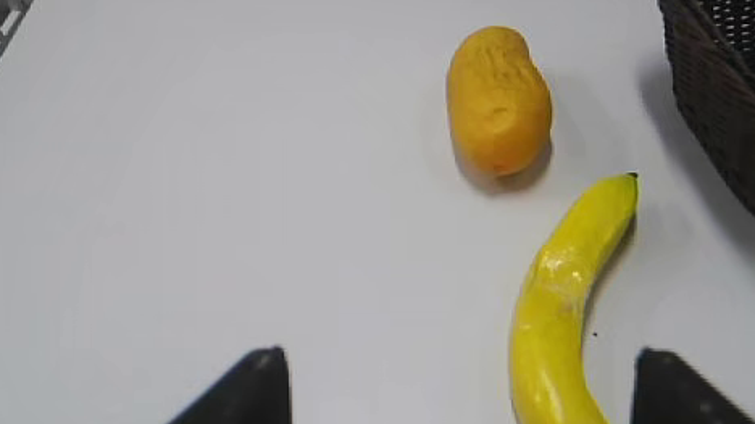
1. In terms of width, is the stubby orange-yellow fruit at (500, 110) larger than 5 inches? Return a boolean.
false
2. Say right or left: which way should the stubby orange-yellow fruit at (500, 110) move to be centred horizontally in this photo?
left
